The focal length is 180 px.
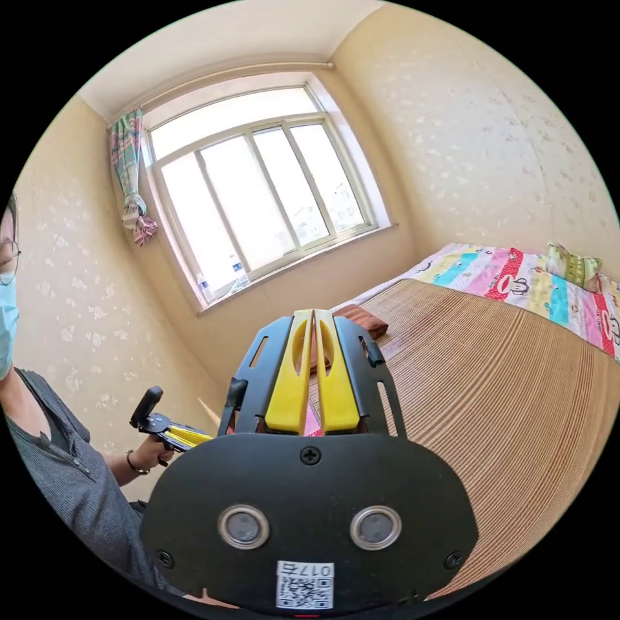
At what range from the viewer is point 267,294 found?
59.99 inches

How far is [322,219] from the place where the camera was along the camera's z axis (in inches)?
68.28

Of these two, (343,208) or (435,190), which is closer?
(435,190)

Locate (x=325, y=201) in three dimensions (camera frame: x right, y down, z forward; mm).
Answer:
(171, -1251, 1693)

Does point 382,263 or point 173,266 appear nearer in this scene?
point 173,266

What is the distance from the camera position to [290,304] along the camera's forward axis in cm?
160.3

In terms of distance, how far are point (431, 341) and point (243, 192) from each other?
6.276 ft

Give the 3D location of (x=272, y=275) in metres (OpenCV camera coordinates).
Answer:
(-0.314, -0.363, 1.481)

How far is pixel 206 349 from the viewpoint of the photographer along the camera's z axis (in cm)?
151.2

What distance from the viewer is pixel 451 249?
4.155 feet

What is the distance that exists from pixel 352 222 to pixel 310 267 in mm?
854

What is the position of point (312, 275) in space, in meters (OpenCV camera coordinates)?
(0.021, -0.384, 1.586)

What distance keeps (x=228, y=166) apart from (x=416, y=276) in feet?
6.550

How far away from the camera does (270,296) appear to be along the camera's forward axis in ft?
5.044

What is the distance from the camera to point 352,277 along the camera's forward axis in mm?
1691

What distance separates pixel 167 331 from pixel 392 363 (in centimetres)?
165.9

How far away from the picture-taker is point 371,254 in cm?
167.9

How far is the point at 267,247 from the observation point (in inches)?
65.43

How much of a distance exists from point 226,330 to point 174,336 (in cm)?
49.1

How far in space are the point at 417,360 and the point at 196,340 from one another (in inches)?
66.48
